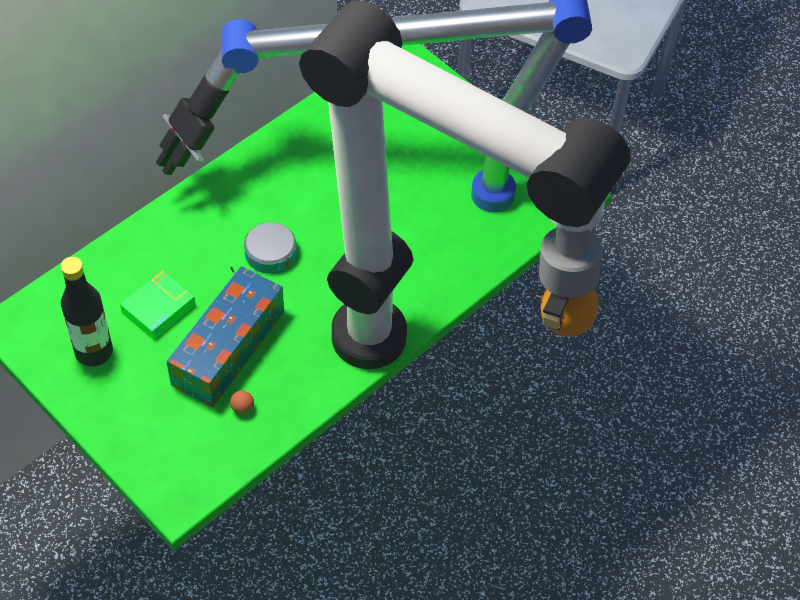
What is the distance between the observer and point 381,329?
233.1 centimetres

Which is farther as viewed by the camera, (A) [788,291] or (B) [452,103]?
(A) [788,291]

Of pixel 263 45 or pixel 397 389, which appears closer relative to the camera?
pixel 263 45

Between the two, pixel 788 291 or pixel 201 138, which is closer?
pixel 201 138

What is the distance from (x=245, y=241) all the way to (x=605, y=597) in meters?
1.147

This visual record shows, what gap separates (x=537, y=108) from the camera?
12.490ft

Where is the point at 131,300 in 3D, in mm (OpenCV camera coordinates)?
(-425, 1, 2402)

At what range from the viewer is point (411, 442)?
326.7 cm

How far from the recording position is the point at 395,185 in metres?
2.580

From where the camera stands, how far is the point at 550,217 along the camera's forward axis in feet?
6.064

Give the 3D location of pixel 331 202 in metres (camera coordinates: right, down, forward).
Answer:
(-0.115, -0.164, 2.556)

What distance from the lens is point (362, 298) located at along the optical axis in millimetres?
2222

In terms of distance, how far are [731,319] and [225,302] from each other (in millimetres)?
1519

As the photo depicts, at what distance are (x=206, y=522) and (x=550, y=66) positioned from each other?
85.2 centimetres

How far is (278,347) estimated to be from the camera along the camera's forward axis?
2393 millimetres

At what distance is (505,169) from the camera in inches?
97.86

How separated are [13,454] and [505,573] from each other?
1044 millimetres

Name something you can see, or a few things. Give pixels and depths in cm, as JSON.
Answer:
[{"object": "can", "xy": [270, 247], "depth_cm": 245.7}, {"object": "ball", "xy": [242, 402], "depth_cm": 229.6}]
